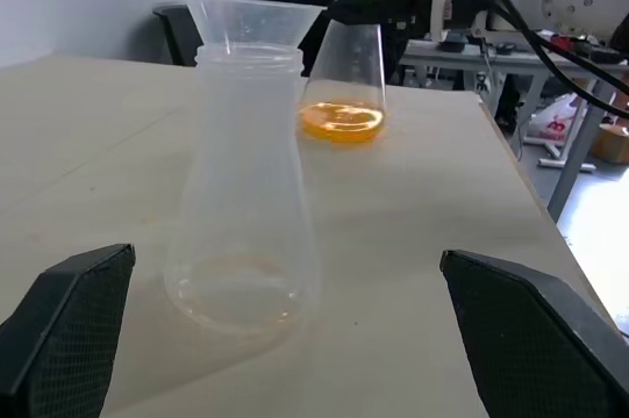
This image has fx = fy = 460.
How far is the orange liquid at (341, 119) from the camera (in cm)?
43.8
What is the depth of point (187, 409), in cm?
17.9
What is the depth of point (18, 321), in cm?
6.5
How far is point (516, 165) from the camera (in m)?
0.438
